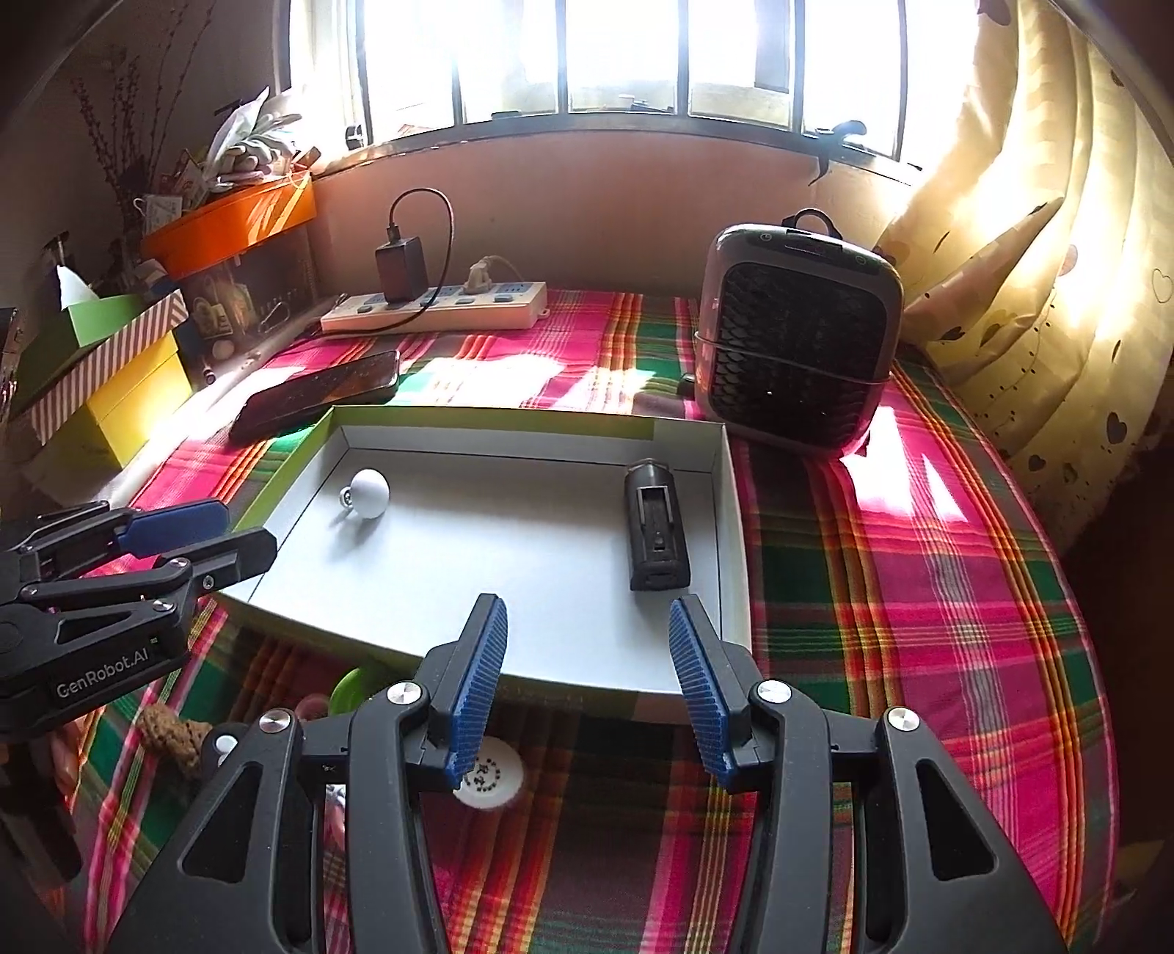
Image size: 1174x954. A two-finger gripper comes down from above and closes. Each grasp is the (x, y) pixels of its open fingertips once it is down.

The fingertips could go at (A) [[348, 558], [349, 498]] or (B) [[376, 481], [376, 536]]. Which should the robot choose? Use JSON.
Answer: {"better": "B", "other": "slips"}

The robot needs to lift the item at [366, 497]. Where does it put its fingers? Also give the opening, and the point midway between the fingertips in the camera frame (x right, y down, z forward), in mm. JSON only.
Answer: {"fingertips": [[335, 532], [413, 482]], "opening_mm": 54, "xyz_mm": [-116, 8, 233]}

